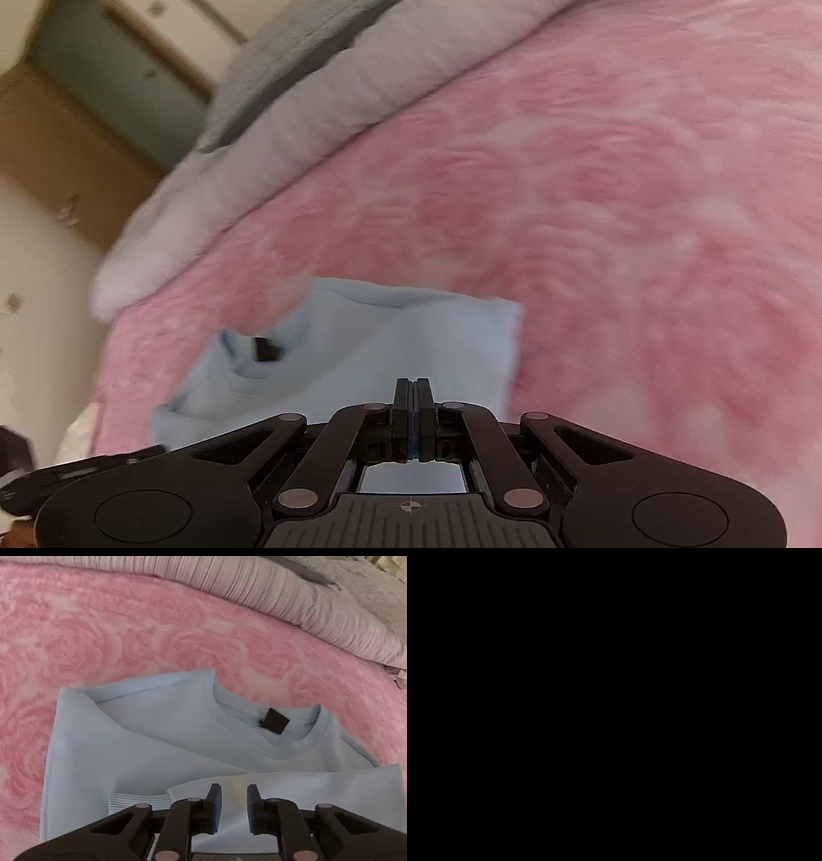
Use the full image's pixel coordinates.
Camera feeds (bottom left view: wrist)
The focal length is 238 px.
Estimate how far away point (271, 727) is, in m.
0.277
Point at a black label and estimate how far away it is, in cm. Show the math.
Pixel: (274, 720)
Opposite edges: (265, 716), (284, 729)
Size in the image = √((284 - 265)² + (729 - 716)²) = 23 px
Real size ≈ 2.8 cm
Distance from the camera = focal length · real size / size in the image = 238 · 2.8 / 23 = 29.0 cm
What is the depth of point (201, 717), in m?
0.244
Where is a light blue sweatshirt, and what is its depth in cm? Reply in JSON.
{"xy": [178, 752], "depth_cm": 20.2}
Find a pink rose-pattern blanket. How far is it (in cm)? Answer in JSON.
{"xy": [114, 635], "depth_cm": 25.2}
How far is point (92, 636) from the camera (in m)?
0.236
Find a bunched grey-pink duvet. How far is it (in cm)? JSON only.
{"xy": [272, 584], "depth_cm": 40.1}
